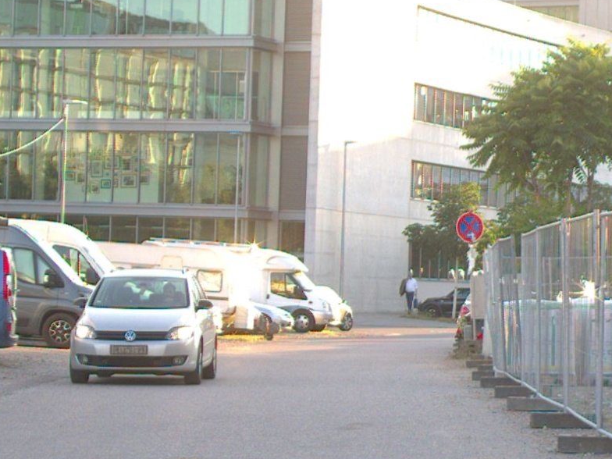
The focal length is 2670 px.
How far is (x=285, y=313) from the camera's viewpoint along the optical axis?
73.0m

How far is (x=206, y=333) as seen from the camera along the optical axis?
36154 mm

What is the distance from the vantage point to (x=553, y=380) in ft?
102

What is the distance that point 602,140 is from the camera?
176 ft

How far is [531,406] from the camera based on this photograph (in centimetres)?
2891

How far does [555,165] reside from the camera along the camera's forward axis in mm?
54981

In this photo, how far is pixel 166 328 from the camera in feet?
118

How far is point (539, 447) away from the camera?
2282 cm

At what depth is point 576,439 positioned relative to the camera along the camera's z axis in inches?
942
